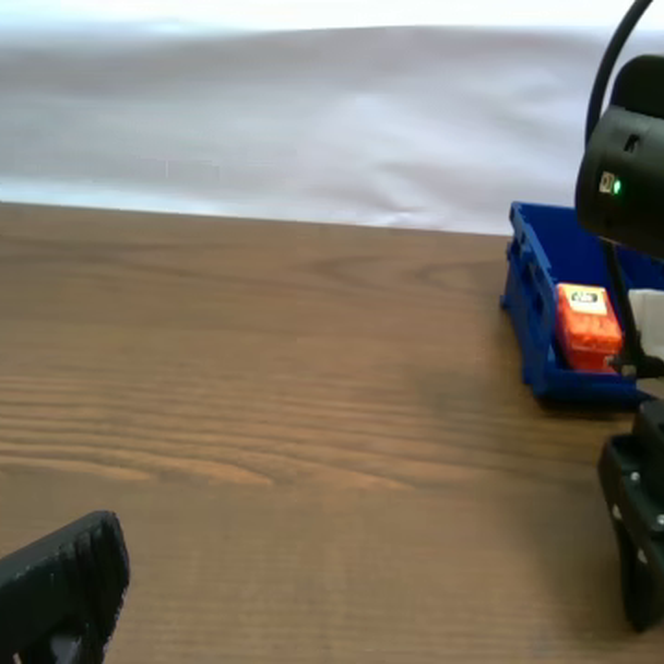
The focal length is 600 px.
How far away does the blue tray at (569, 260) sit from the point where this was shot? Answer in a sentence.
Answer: Relative to the camera, the blue tray sits at a depth of 0.496 m.
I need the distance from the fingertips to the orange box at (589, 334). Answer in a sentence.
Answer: The separation between the fingertips and the orange box measures 0.320 m.
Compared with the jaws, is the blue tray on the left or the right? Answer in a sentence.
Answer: The lateral correction needed for the blue tray is to the right.
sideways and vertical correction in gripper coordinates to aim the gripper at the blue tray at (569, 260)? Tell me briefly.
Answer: The gripper should go 0.112 m right and 0.094 m down.
